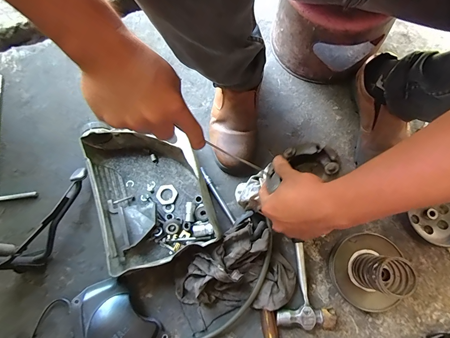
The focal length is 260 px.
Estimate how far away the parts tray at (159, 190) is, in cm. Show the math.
Edges: (93, 122), (133, 270)
Physical size ≈ 30.6 cm
Size in the image = √((133 - 93)² + (270 - 122)²) = 153 px
Depth = focal length · physical size / size in the image = 260 · 30.6 / 153 = 52.0 cm
